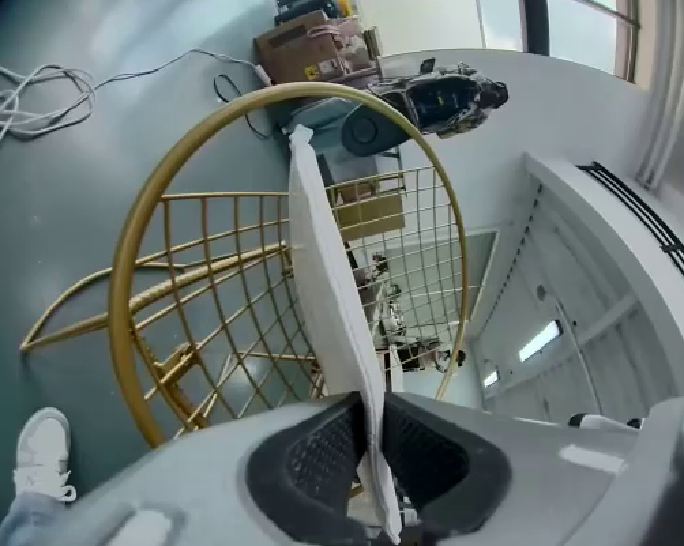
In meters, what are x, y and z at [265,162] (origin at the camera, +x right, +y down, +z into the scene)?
(-0.430, -0.612, 1.072)

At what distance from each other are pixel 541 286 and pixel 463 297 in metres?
2.530

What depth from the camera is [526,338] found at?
2628 millimetres

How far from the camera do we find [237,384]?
23.82 inches

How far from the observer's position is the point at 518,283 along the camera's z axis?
2917 millimetres

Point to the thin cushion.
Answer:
(326,249)

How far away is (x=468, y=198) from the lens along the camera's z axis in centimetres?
243.8

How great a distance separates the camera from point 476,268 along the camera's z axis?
3508 mm

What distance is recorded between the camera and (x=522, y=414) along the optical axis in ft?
8.260

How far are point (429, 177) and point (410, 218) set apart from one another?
2.083 feet

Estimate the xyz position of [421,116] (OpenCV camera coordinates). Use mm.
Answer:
(436, -934, 1017)

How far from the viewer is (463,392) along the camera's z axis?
14.301 feet

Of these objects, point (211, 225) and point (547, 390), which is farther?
point (547, 390)

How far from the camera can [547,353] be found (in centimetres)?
198.9

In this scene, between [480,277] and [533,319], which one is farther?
[480,277]

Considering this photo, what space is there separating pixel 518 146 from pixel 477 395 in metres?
5.625

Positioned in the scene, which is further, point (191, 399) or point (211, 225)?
point (211, 225)

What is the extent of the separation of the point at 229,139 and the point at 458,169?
2452 mm
